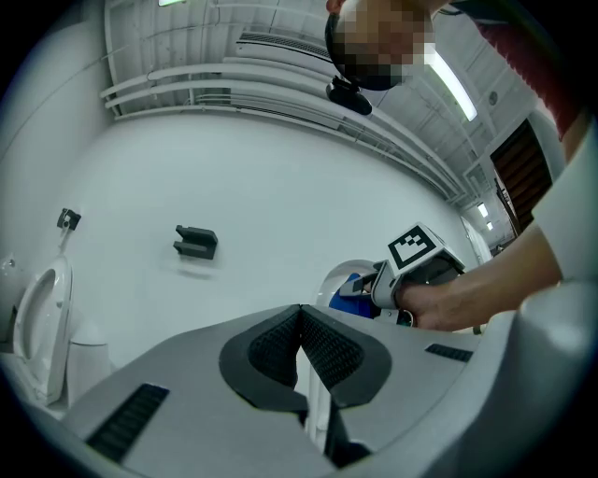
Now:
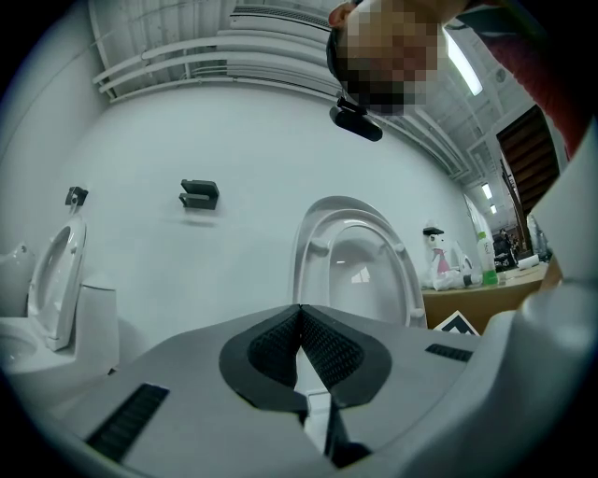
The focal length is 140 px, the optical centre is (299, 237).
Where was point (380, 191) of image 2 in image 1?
[384, 230]
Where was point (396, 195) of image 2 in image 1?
[399, 232]
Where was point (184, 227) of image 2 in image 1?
[178, 277]
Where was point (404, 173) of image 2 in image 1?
[404, 206]
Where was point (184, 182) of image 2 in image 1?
[179, 228]
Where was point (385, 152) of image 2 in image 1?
[384, 184]
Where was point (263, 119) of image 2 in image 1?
[265, 155]
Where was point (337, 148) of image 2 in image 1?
[340, 186]
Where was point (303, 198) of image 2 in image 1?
[307, 246]
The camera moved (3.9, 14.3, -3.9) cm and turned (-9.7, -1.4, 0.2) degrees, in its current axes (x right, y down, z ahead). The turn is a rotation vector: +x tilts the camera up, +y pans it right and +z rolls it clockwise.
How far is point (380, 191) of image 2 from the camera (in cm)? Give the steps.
In image 1: (384, 230)
Lens distortion: too large to triangulate
Depth by eye ≈ 102.4 cm
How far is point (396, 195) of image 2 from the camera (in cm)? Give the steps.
In image 1: (399, 232)
Lens distortion: too large to triangulate
Depth by eye ≈ 108.3 cm
